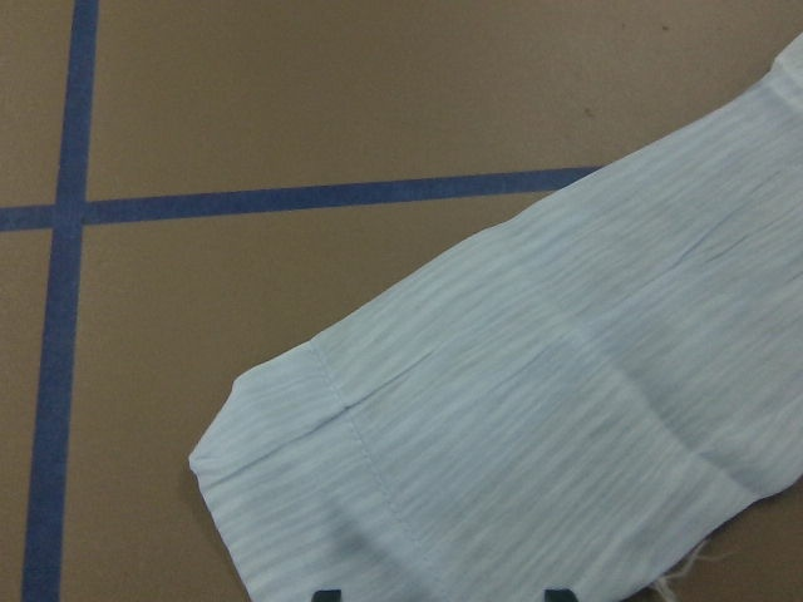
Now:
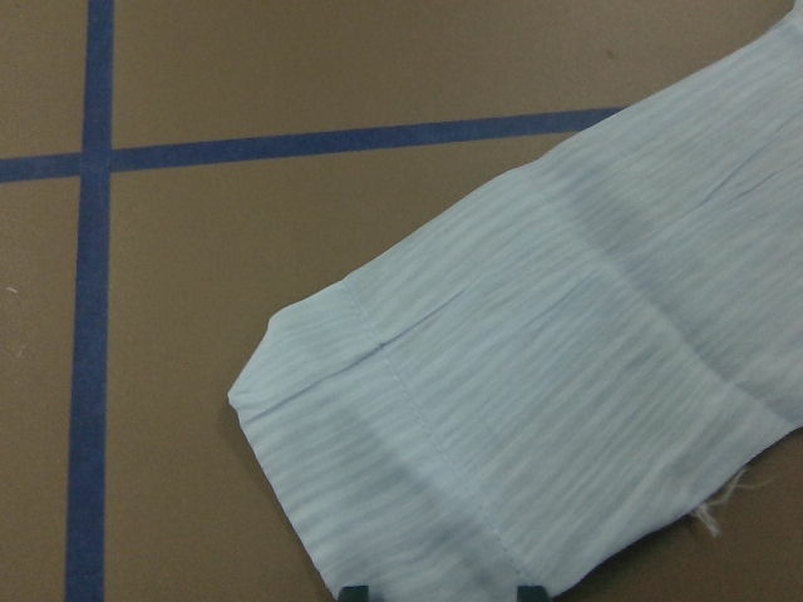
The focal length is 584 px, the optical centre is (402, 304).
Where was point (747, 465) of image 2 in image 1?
[708, 537]
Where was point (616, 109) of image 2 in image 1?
[591, 169]
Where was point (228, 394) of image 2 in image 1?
[189, 458]
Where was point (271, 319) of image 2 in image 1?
[236, 380]
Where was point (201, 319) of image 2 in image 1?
[167, 377]
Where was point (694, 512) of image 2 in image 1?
[653, 585]
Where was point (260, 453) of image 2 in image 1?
[219, 519]
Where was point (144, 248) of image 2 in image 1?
[114, 304]
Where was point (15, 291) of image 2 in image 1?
out of view
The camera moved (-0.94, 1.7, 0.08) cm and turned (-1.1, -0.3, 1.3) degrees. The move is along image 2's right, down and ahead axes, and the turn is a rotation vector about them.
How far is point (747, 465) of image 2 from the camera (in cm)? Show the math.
In image 1: (708, 537)
Lens distortion: small
Without the rotation = (708, 537) rotated by (1.1, 0.3, -1.3) degrees = (715, 518)
Disparity in y = 518 − 465 = 53 px
Pixels from centre = 518 − 304 = 214 px
Depth = (focal length × move down − pixels from centre × move ahead) ÷ disparity = (584 × 1.7 − 214 × 0.08) ÷ 53 = (992.8 − 17.12) ÷ 53 = 975.68 ÷ 53 = 18.4 cm
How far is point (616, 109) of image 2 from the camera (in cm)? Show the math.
In image 1: (591, 169)
Lens distortion: small
Without the rotation = (591, 169) rotated by (1.1, 0.3, -1.3) degrees = (592, 153)
Disparity in y = 153 − 109 = 44 px
Pixels from centre = 153 − 304 = -151 px
Depth = (focal length × move down − pixels from centre × move ahead) ÷ disparity = (584 × 1.7 − (-151) × 0.08) ÷ 44 = (992.8 − (-12.08)) ÷ 44 = 1004.88 ÷ 44 = 22.8 cm
